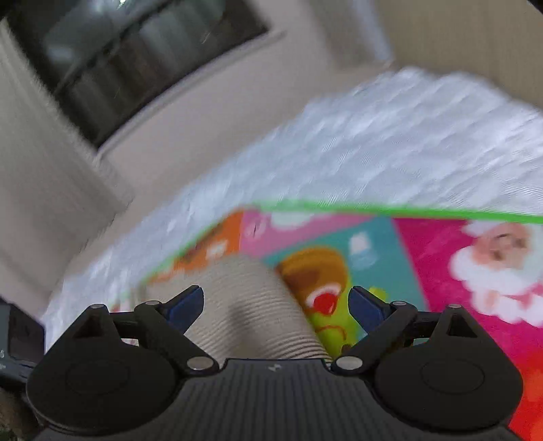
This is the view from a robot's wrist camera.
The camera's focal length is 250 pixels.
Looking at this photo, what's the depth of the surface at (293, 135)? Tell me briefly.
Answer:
Depth: 50.9 centimeters.
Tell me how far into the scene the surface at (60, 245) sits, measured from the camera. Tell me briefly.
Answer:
Maybe 129.4 centimeters.
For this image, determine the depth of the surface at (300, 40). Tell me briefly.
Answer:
The depth is 113.3 centimeters.
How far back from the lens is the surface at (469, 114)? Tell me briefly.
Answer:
Estimated at 29.4 centimeters.
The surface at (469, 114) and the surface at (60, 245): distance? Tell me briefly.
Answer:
Estimated: 208.2 centimeters.
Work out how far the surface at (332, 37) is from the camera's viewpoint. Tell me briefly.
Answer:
About 106.7 centimeters.
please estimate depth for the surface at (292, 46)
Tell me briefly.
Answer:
It's about 114.7 centimeters away.
